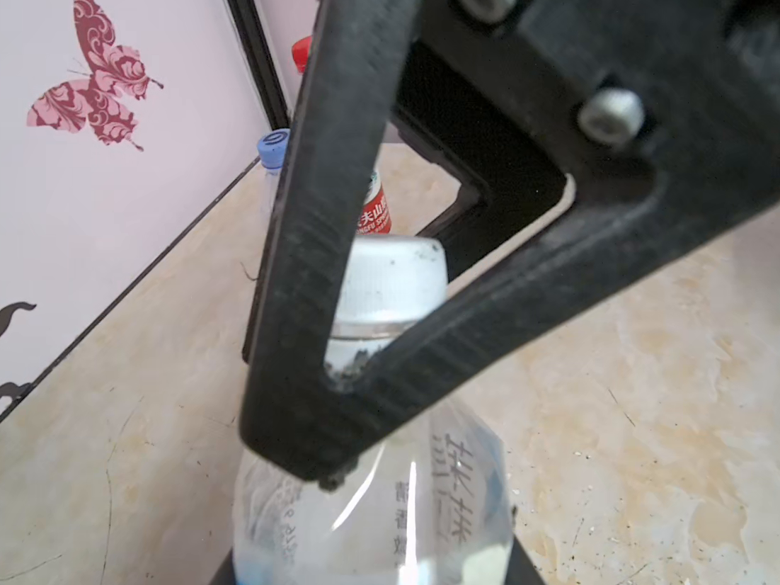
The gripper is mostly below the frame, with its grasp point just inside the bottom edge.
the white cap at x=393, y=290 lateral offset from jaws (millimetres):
right 4
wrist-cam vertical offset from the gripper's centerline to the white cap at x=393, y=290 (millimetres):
up 54
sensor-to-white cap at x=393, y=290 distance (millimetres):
73
